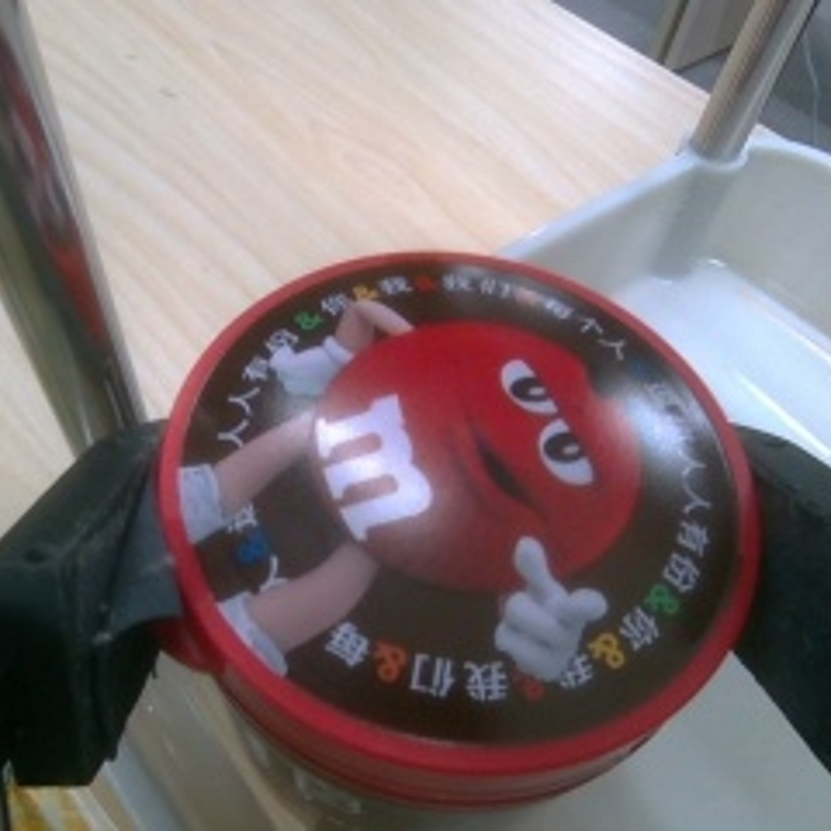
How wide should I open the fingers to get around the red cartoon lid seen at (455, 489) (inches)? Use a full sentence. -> Side to side, the width of the red cartoon lid seen at (455, 489) is about 2.4 in.
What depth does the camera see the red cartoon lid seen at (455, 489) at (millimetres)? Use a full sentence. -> The depth of the red cartoon lid seen at (455, 489) is 77 mm.
